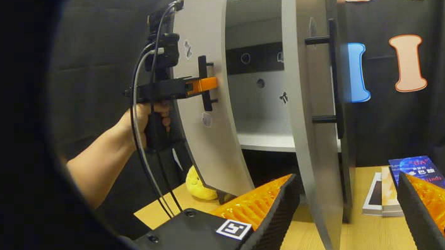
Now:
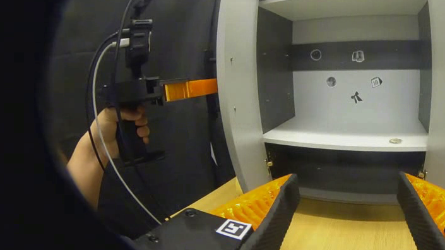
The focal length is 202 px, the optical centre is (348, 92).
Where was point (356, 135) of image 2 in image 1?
[274, 135]
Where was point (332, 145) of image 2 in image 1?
[245, 145]
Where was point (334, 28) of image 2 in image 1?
[260, 31]
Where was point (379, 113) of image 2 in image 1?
hidden
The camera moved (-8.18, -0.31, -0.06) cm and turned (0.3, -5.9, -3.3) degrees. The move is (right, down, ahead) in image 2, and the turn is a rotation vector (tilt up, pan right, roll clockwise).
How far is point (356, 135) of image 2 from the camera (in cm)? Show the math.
Same point in image 1: (274, 135)
Lens distortion: too large to triangulate
Depth ≈ 24.7 cm
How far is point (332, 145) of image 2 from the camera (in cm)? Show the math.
Same point in image 1: (245, 145)
Lens distortion: too large to triangulate
Depth ≈ 21.4 cm
